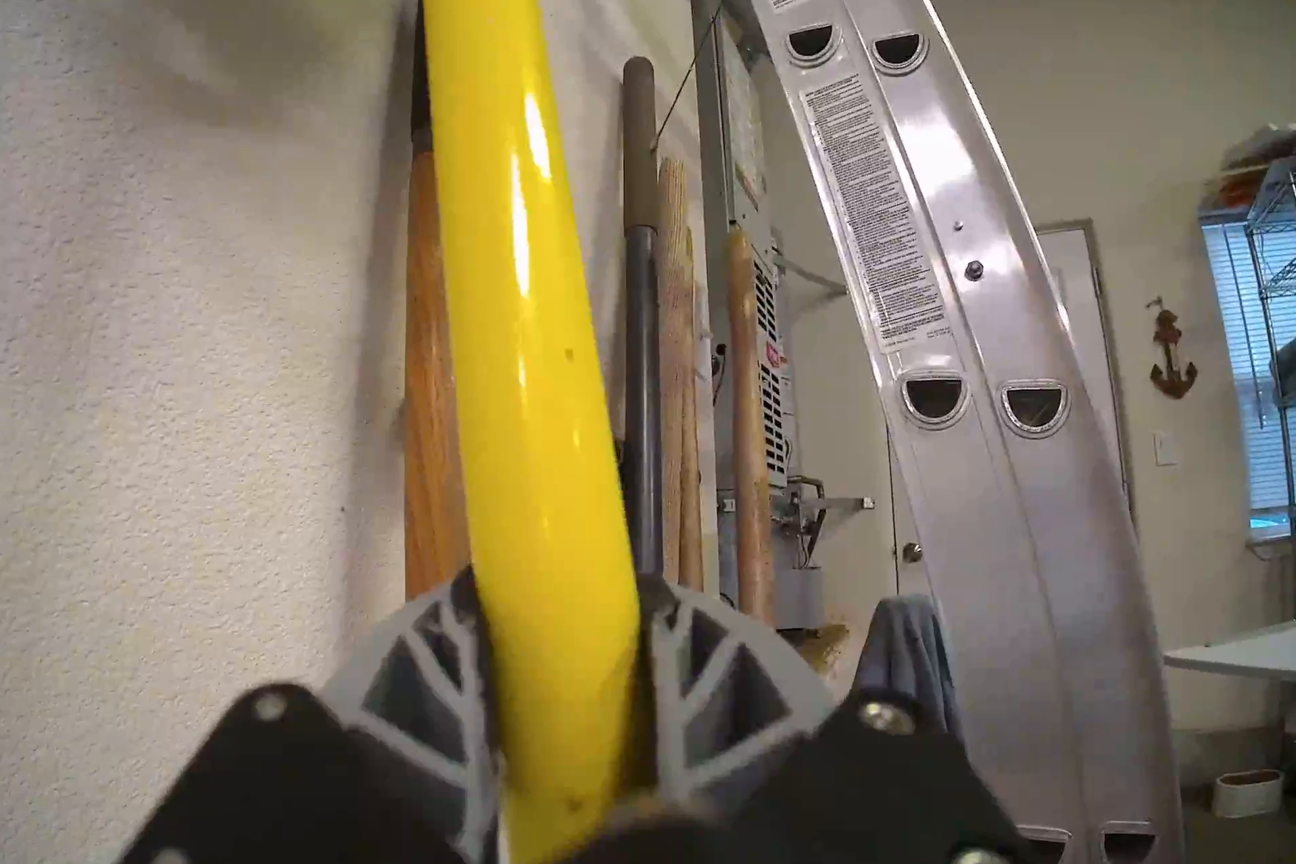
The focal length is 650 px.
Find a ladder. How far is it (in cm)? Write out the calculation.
Position in the image: (996, 443)
Endpoints: (885, 412), (1073, 355)
Size in the image = sqrt((1073 - 885)^2 + (412 - 355)^2) = 196 px
Actual size ≈ 13.3 cm
Distance from the camera = focal length * actual size / size in the image = 650 * 13.3 / 196 = 44.1 cm
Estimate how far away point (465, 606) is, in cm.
10.8
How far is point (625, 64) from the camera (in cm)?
70.2
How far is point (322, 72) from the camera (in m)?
0.334
